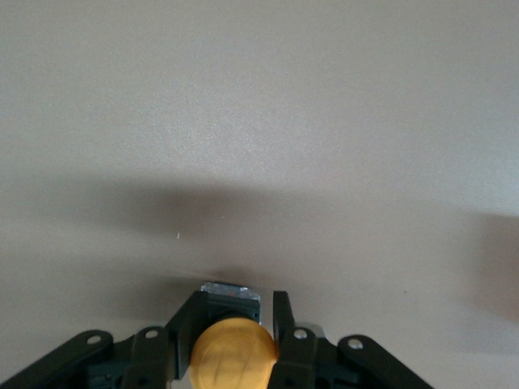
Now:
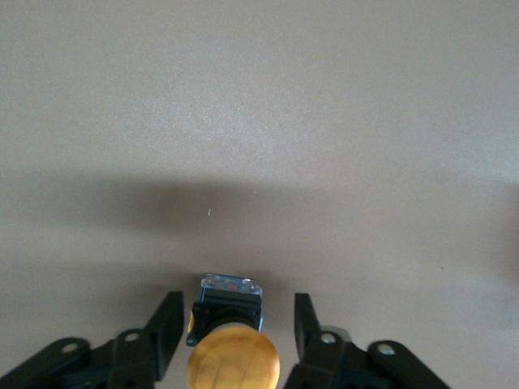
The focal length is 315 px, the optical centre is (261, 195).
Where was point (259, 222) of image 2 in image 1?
[227, 243]
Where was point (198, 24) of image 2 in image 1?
[172, 56]
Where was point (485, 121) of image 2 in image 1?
[450, 151]
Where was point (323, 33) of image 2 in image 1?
[293, 65]
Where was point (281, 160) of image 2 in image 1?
[250, 184]
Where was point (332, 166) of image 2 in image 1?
[299, 191]
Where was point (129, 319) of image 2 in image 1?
hidden
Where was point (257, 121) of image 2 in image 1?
[227, 148]
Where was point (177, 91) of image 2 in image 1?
[151, 118]
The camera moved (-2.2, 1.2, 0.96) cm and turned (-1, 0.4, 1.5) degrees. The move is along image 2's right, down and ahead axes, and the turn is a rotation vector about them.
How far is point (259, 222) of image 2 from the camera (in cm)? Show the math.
Match in image 1: (227, 243)
Lens distortion: small
With the camera's turn undone = (227, 243) rotated by (1, -0.4, -1.5) degrees = (226, 238)
Shift in x = 226 - 259 = -33 px
Pixels from centre = 226 - 261 = -35 px
Depth = (focal length * move right - pixels from centre * move ahead) / shift = (315 * (-2.2) - (-35) * 0.96) / (-33) = (-693 - (-33.6)) / (-33) = -659.4 / (-33) = 20.0 cm
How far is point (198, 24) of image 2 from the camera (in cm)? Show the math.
Match in image 1: (172, 56)
Lens distortion: small
With the camera's turn undone = (172, 56) rotated by (1, -0.4, -1.5) degrees = (165, 52)
Shift in x = 165 - 198 = -33 px
Pixels from centre = 165 - 261 = -96 px
Depth = (focal length * move right - pixels from centre * move ahead) / shift = (315 * (-2.2) - (-96) * 0.96) / (-33) = (-693 - (-92.16)) / (-33) = -600.84 / (-33) = 18.2 cm
